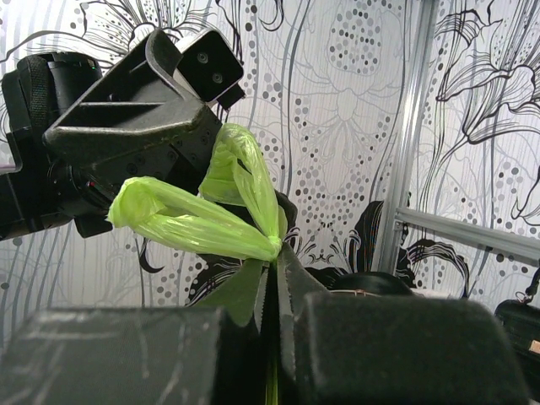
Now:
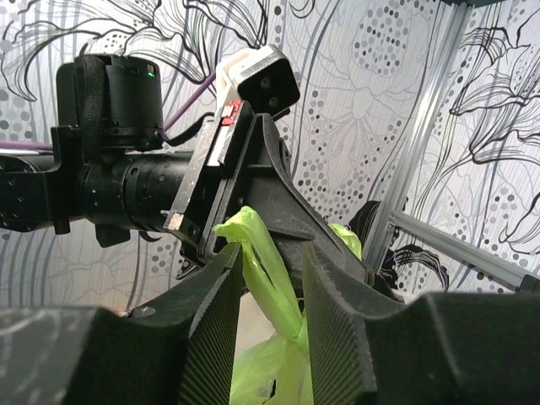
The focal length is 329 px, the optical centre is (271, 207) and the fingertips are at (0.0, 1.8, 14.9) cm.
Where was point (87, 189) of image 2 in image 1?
[50, 182]
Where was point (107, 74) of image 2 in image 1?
[50, 70]
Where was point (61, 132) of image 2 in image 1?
[17, 135]
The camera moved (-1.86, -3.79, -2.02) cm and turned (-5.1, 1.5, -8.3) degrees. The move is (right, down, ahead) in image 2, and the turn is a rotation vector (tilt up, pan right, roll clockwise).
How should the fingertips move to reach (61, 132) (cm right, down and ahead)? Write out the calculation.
Same point in image 1: (17, 135)
Lens distortion: small
Without the rotation = (17, 135) rotated by (5.1, -1.5, 8.3) degrees = (11, 63)
Disparity in y = 63 - 132 = -69 px
Pixels from centre = 63 - 207 = -144 px
Depth = (focal length * move down - pixels from centre * move ahead) / disparity = (329 * (-3.79) - (-144) * (-2.02)) / (-69) = (-1246.91 - 290.88) / (-69) = -1537.79 / (-69) = 22.3 cm
Right of the camera: about -14.5 cm
Down from the camera: about -5.2 cm
From the fingertips = (right, down, depth) - fingertips = (-14.5, -5.2, 22.3) - (0.0, 1.8, 14.9) = (-14.5, -7.0, 7.4) cm
Between the fingers? no
